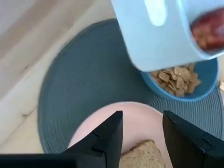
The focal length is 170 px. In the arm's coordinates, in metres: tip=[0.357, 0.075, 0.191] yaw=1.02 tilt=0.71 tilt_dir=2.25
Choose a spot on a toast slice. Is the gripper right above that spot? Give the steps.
Toast slice: at (142, 160)
Spot straight below the gripper: (107, 134)
Gap right in the picture ≈ 0.057 m
Gap up in the picture ≈ -0.040 m
Picture right, in the arm's axes = (cos(yaw), sin(yaw)) = (cos(1.02), sin(1.02)) = (0.523, 0.852)
Picture up, in the arm's axes = (-sin(yaw), cos(yaw)) = (-0.852, 0.523)
Move = gap right · picture right + gap up · picture up = 0.057 · (0.523, 0.852) + (-0.040) · (-0.852, 0.523) = (0.064, 0.028) m
Target = tip + move = (0.357, 0.075) + (0.064, 0.028) = (0.421, 0.103) m
Length of the move = √(0.064² + 0.028²) = 0.070 m
Lined up (within 0.02 m)? 0.070 ≥ 0.02, so no
